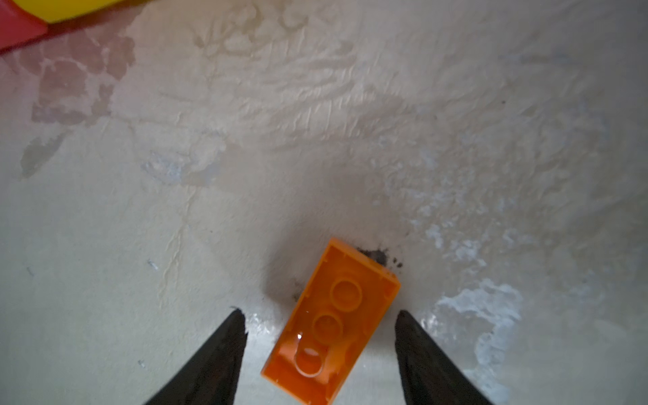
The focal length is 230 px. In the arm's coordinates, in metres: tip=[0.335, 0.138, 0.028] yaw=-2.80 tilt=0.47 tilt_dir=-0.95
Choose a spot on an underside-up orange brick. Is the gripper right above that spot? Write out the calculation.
Underside-up orange brick: at (345, 290)
Going straight down, the gripper lands at: (321, 330)
Error right in the picture ≈ 0.010 m
Error up in the picture ≈ 0.016 m
Picture right, in the arm's axes = (cos(yaw), sin(yaw)) = (cos(-2.80), sin(-2.80)) = (-0.942, -0.335)
Picture up, in the arm's axes = (-sin(yaw), cos(yaw)) = (0.335, -0.942)
Move = error right · picture right + error up · picture up = 0.010 · (-0.942, -0.335) + 0.016 · (0.335, -0.942) = (-0.004, -0.018) m
Target = tip + move = (0.335, 0.138) + (-0.004, -0.018) = (0.331, 0.120) m
Length of the move = √((-0.004)² + (-0.018)²) = 0.018 m
Lined up (within 0.02 m)? 0.018 < 0.02, so yes
